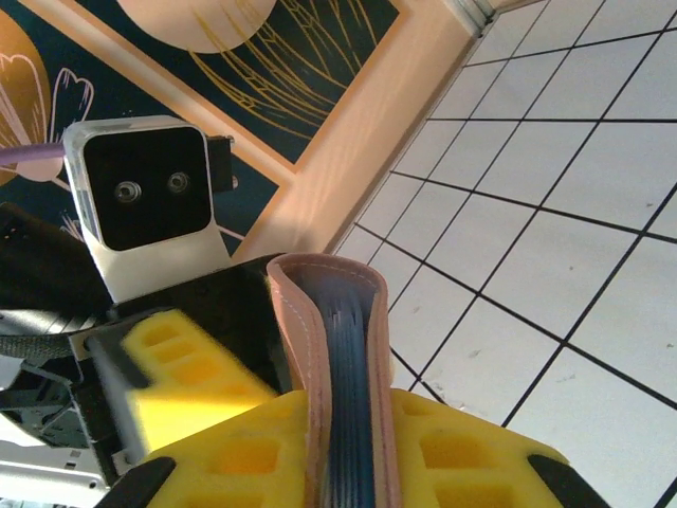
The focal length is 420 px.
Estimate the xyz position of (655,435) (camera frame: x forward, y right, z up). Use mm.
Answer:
(244, 187, -104)

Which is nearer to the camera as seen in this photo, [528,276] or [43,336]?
[43,336]

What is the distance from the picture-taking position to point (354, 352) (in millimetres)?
84

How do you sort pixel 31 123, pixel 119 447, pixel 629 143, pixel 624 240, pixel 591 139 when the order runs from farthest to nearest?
pixel 31 123 > pixel 591 139 > pixel 629 143 > pixel 624 240 > pixel 119 447

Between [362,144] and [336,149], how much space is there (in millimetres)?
48

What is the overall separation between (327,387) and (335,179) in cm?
67.7

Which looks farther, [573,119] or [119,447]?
[573,119]

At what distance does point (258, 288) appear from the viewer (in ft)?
0.56

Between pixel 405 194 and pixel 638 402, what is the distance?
394 millimetres

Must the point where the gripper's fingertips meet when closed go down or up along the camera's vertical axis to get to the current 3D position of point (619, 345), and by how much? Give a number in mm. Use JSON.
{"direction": "down", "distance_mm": 25}

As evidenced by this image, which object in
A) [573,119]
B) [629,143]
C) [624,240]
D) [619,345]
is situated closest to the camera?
[619,345]

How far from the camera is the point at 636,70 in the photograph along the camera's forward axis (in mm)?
390

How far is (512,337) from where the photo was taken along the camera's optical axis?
0.35 m

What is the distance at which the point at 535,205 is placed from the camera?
0.40m

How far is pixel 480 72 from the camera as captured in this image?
0.61 meters

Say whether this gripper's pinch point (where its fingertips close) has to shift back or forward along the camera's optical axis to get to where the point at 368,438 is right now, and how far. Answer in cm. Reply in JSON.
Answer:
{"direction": "back", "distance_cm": 2.2}

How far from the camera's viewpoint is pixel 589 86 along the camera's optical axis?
0.42 metres

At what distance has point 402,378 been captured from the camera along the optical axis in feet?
1.39

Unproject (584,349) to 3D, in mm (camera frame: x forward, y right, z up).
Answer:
(299, 178, -66)

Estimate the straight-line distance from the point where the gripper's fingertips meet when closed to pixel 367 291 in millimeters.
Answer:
28

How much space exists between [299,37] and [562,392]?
60.3 cm

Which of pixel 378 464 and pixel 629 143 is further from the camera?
pixel 629 143

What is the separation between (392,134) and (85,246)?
612 millimetres

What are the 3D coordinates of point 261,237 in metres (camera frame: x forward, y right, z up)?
(0.717, -0.131, 0.036)

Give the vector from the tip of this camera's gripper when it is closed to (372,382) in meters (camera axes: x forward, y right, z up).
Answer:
(-0.015, 0.004, 0.011)

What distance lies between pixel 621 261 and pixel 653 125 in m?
0.13

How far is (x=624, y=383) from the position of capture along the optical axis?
10.60 inches
